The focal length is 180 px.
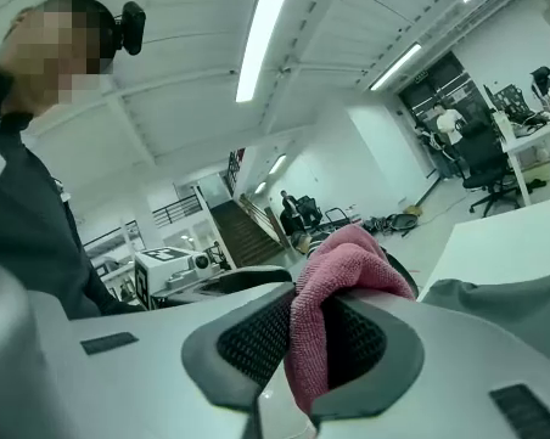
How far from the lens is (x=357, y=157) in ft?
10.47

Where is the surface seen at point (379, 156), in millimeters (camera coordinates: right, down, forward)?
(1925, -1152, 2929)

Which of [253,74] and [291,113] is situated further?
[291,113]

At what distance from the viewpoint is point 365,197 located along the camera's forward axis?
3.42 meters

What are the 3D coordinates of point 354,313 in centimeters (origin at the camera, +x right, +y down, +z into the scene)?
(3.7, 4.7, 8.1)

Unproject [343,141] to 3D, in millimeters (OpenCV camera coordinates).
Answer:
(1364, -1560, 3298)

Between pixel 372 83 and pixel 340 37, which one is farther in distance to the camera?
pixel 372 83

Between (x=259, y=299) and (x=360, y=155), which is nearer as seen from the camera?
(x=259, y=299)

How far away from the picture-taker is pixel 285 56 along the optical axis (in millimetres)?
1806

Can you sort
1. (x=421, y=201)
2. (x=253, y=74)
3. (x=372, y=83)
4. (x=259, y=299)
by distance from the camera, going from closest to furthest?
(x=259, y=299) → (x=253, y=74) → (x=372, y=83) → (x=421, y=201)

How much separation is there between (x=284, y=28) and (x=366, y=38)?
150.4cm

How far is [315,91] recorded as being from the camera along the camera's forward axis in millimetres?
2877

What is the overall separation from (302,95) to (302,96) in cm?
4.2

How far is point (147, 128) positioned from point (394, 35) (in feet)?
13.53

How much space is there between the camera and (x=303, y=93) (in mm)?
2781

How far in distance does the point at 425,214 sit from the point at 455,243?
9.294 ft

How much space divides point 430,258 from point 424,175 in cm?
283.3

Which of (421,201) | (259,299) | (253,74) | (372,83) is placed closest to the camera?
(259,299)

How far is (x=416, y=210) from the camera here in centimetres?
261.1

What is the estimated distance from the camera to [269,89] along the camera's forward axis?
93.85 inches

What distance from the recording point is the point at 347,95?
9.910 ft

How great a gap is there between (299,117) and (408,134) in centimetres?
274.6

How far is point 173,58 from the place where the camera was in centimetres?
130.1
